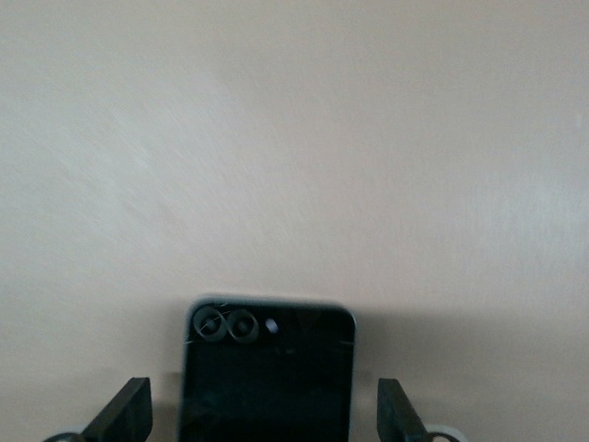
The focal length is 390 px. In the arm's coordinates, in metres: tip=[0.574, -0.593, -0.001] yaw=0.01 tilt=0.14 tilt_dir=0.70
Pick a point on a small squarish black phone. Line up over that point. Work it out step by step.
Small squarish black phone: at (267, 391)
Where the gripper would land: (265, 387)
Gap right in the image ≈ 0.001 m
Gap up in the image ≈ 0.001 m
Image right, in the arm's axes = (cos(yaw), sin(yaw)) = (cos(0.01), sin(0.01)) = (1.000, 0.010)
Image up, in the arm's axes = (-sin(yaw), cos(yaw)) = (-0.010, 1.000)
Move = gap right * image right + gap up * image up = 0.001 * (1.000, 0.010) + 0.001 * (-0.010, 1.000) = (0.001, 0.001) m
New position = tip + move = (0.574, -0.593) + (0.001, 0.001) = (0.575, -0.592) m
Distance to move = sqrt(0.001^2 + 0.001^2) = 0.001 m
Already lined up (within 0.02 m)? 0.001 < 0.02, so yes
